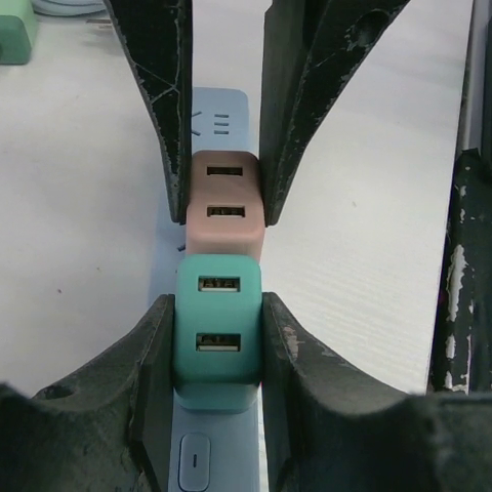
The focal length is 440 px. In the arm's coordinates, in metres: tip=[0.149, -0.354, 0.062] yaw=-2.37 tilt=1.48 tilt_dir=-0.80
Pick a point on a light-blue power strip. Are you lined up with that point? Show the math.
Light-blue power strip: pixel (214, 466)
Spot straight below the gripper: (220, 302)
Offset right in the picture ≈ -0.001 m
Offset up in the picture ≈ -0.047 m
Picture right, in the arm's axes = (cos(yaw), sin(yaw)) = (cos(-2.37), sin(-2.37)) = (-0.717, -0.697)
Picture up, in the arm's axes = (-sin(yaw), cos(yaw)) = (0.697, -0.717)
Move = offset right · picture right + offset up · picture up = -0.001 · (-0.717, -0.697) + (-0.047) · (0.697, -0.717) = (-0.032, 0.034) m
Target = tip + move = (0.149, -0.354) + (-0.032, 0.034) = (0.117, -0.320) m
Length of the move = √((-0.032)² + 0.034²) = 0.047 m
Lined up (within 0.02 m)? 0.047 ≥ 0.02, so no
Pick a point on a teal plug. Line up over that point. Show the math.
Teal plug: pixel (217, 304)
Spot straight below the gripper: (220, 302)
Offset right in the picture ≈ -0.001 m
Offset up in the picture ≈ -0.010 m
Picture right, in the arm's axes = (cos(yaw), sin(yaw)) = (cos(-2.37), sin(-2.37)) = (-0.717, -0.697)
Picture up, in the arm's axes = (-sin(yaw), cos(yaw)) = (0.697, -0.717)
Move = offset right · picture right + offset up · picture up = -0.001 · (-0.717, -0.697) + (-0.010) · (0.697, -0.717) = (-0.006, 0.008) m
Target = tip + move = (0.149, -0.354) + (-0.006, 0.008) = (0.143, -0.346) m
Length of the move = √((-0.006)² + 0.008²) = 0.010 m
Lined up to begin with (within 0.02 m)? 0.010 < 0.02, so yes
